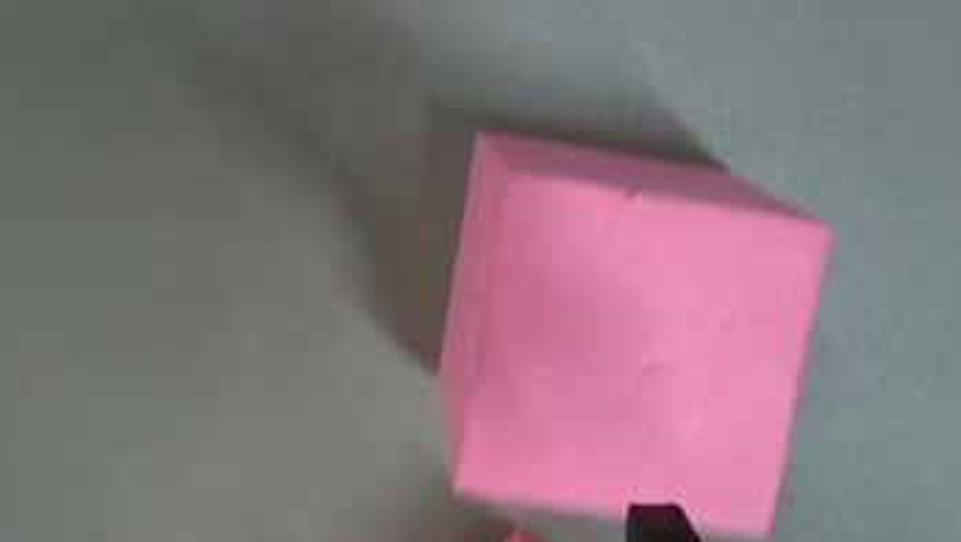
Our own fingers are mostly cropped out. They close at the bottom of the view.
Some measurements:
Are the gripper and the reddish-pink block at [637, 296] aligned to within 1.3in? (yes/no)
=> No
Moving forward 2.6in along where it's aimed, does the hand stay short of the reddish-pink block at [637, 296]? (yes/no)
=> No
